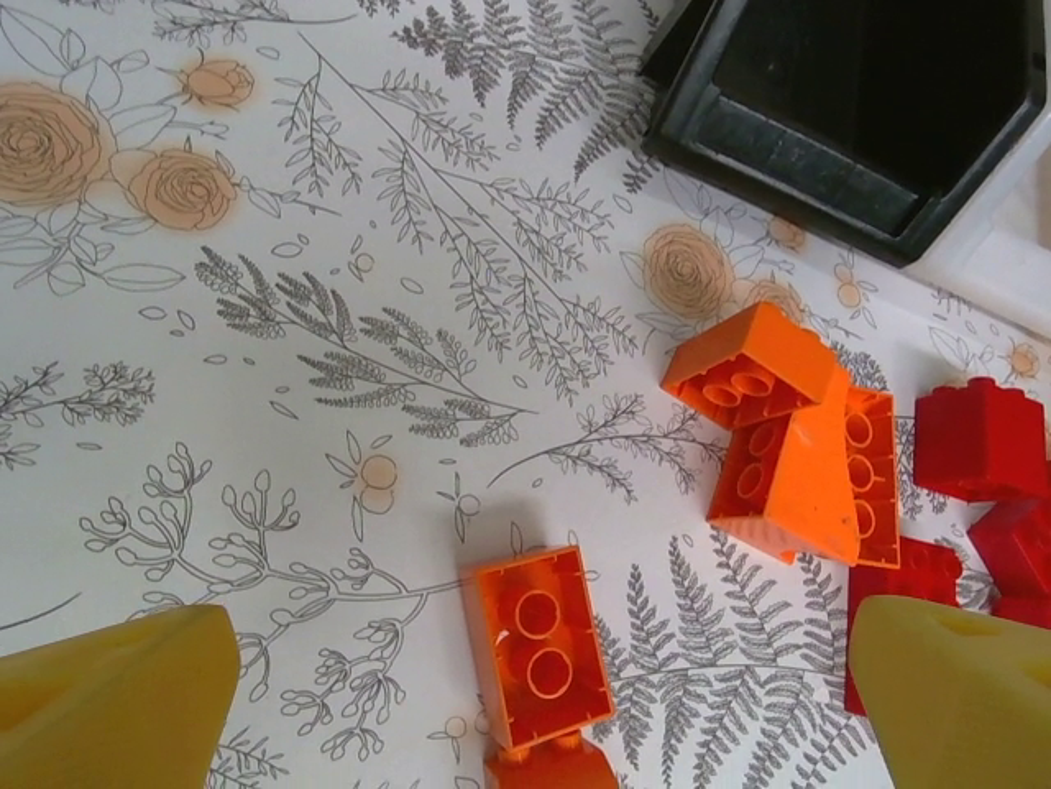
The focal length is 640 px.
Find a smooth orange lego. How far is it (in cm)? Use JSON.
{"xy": [531, 625], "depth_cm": 17.8}
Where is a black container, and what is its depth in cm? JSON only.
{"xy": [856, 119], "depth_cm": 29.3}
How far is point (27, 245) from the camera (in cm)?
17.5
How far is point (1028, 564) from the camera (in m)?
0.248
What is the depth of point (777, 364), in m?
0.191
